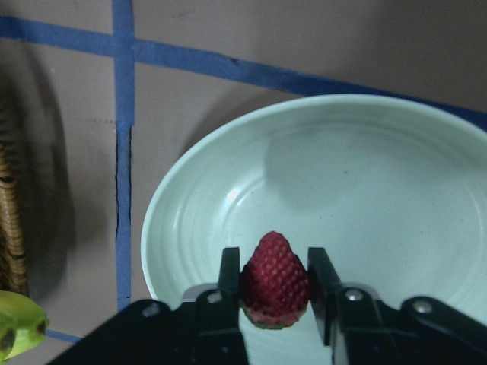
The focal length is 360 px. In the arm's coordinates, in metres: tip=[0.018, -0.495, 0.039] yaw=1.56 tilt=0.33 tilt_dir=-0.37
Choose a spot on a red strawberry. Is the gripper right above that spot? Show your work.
Red strawberry: pixel (275, 290)
Spot straight below the gripper: (275, 267)
Offset right in the picture ~ 0.002 m
Offset up in the picture ~ 0.009 m (measured in the arm's xy plane; from this camera angle, the point appears below the landing spot)
Picture right, in the arm's axes = (cos(yaw), sin(yaw)) = (cos(1.56), sin(1.56)) = (0.011, 1.000)
Picture up, in the arm's axes = (-sin(yaw), cos(yaw)) = (-1.000, 0.011)
Move = offset right * picture right + offset up * picture up = 0.002 * (0.011, 1.000) + 0.009 * (-1.000, 0.011) = (-0.009, 0.002) m
New position = tip + move = (0.018, -0.495) + (-0.009, 0.002) = (0.009, -0.493) m
Length of the move = sqrt((-0.009)**2 + 0.002**2) = 0.009 m
Lined up (within 0.02 m)? 0.009 < 0.02, so yes
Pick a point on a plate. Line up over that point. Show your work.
Plate: pixel (370, 179)
Spot straight below the gripper: (275, 267)
Offset right in the picture ~ 0.043 m
Offset up in the picture ~ 0.027 m
Picture right, in the arm's axes = (cos(yaw), sin(yaw)) = (cos(1.56), sin(1.56)) = (0.011, 1.000)
Picture up, in the arm's axes = (-sin(yaw), cos(yaw)) = (-1.000, 0.011)
Move = offset right * picture right + offset up * picture up = 0.043 * (0.011, 1.000) + 0.027 * (-1.000, 0.011) = (-0.027, 0.043) m
New position = tip + move = (0.018, -0.495) + (-0.027, 0.043) = (-0.009, -0.452) m
Length of the move = sqrt((-0.027)**2 + 0.043**2) = 0.051 m
Lined up to begin with (within 0.02 m)? 0.051 >= 0.02, so no
